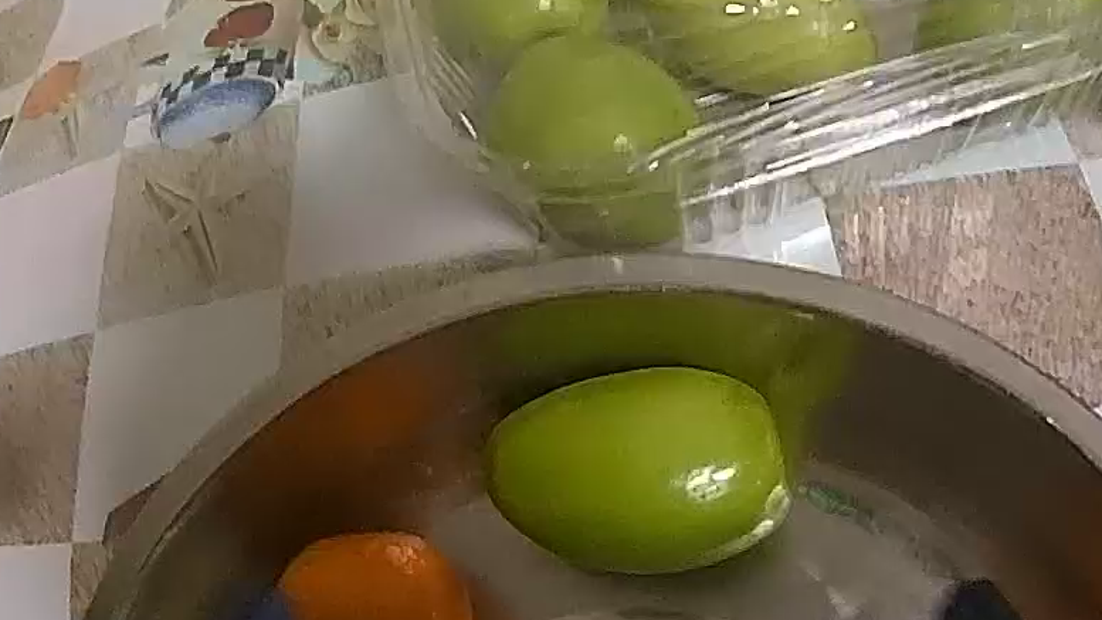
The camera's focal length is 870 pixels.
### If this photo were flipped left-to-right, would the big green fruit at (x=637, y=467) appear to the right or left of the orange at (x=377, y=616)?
left

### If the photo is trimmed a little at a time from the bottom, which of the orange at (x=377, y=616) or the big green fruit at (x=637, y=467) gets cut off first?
the orange

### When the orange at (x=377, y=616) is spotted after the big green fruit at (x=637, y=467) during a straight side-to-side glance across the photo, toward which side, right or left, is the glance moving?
left

